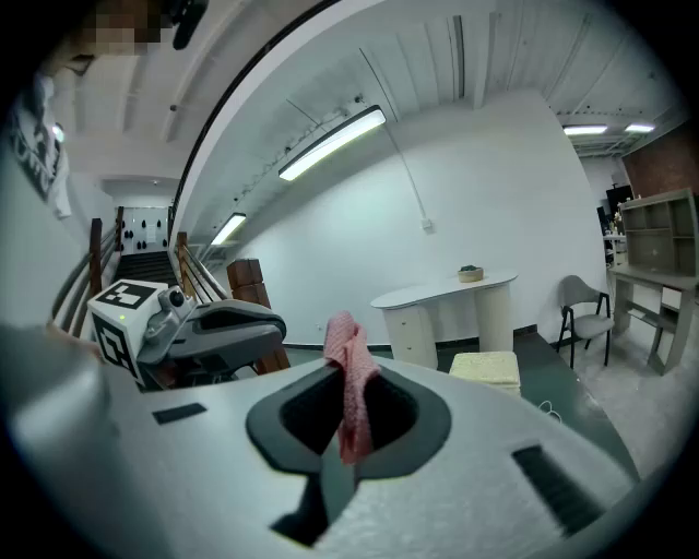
1. How far away from the viewer does the pink cloth near column 346, row 332 sit?
0.4 ft
2. distance from camera to point column 318, row 225?
7.3 ft
3. Which is nearer to us in this shot, point column 470, row 376 or point column 462, row 298?
point column 470, row 376
